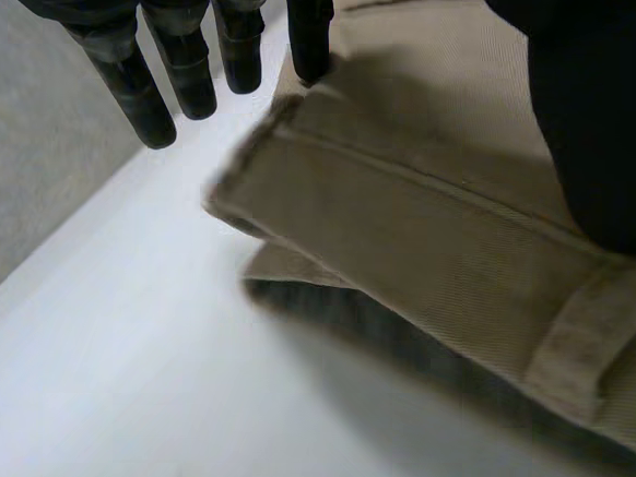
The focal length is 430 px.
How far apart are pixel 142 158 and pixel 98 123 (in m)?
0.088

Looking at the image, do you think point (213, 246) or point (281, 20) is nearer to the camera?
point (213, 246)

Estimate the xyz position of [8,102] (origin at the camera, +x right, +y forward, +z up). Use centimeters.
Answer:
(-37.2, 51.6, 16.4)

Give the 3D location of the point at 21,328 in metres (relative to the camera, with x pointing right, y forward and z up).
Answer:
(-0.256, 0.371, -0.078)

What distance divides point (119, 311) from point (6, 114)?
395mm

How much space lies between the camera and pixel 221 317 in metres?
0.215

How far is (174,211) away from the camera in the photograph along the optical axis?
1.135ft

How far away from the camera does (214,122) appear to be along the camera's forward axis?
0.457 m

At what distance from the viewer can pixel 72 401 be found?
240 millimetres

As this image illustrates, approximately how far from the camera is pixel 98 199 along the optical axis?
21.53 inches

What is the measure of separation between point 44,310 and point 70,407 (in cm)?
16.7

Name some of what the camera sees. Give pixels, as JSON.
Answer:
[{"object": "garment", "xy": [443, 225]}]

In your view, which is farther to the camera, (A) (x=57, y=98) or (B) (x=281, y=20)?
(B) (x=281, y=20)

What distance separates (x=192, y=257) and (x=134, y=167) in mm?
325

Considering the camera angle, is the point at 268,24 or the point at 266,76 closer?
the point at 266,76

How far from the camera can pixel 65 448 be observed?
0.214 metres

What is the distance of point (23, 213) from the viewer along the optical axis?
55.2 centimetres

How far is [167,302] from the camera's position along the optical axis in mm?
252
